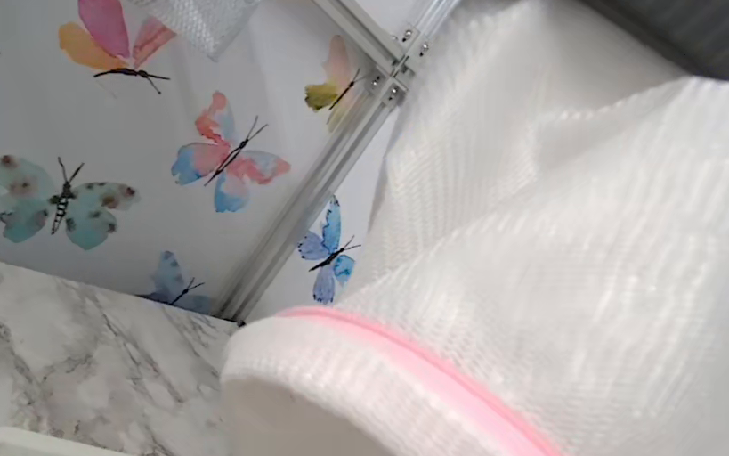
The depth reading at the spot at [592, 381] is 0.090 m.
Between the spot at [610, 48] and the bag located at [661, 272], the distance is 0.040 m.
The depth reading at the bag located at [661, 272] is 0.094 m.
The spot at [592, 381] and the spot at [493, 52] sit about 0.058 m from each other.
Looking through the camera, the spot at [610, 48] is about 0.112 m away.
